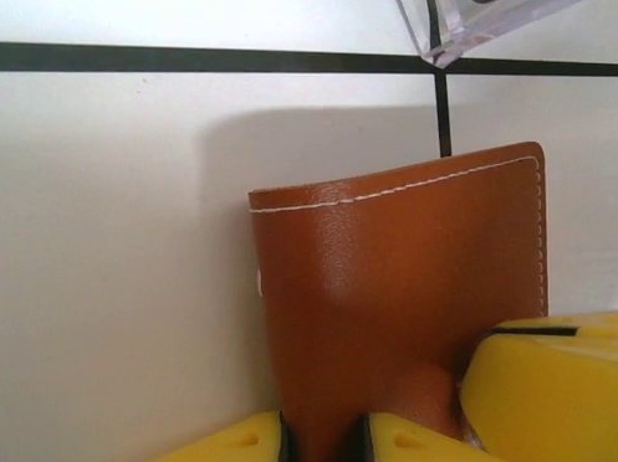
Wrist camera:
Is pixel (x=568, y=183) or pixel (x=203, y=11) the nearer one?
A: pixel (x=568, y=183) B: pixel (x=203, y=11)
B
Is pixel (x=475, y=73) or pixel (x=154, y=436) the nearer one?
A: pixel (x=154, y=436) B: pixel (x=475, y=73)
A
What distance is pixel (x=230, y=47) from the camera at?
A: 189 mm B: 129 mm C: 88 mm
C
So how far is pixel (x=568, y=183) from pixel (x=475, y=73)?
A: 24 mm B: 49 mm C: 11 mm D: 5 mm
B
Estimate the distance from the camera to pixel (x=111, y=312).
A: 23 mm B: 34 mm C: 79 mm D: 52 mm
C
